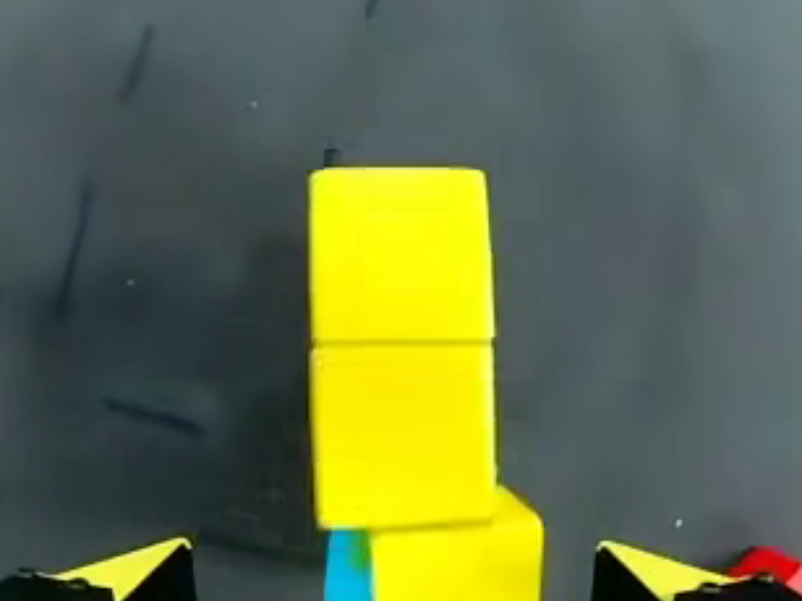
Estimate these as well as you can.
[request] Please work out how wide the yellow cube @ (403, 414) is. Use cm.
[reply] 3.0 centimetres.
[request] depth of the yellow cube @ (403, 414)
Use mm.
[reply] 91 millimetres.
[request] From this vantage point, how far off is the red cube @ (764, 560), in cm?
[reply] 17.9 centimetres.
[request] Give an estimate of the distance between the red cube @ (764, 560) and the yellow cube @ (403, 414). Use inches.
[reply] 7.6 inches.
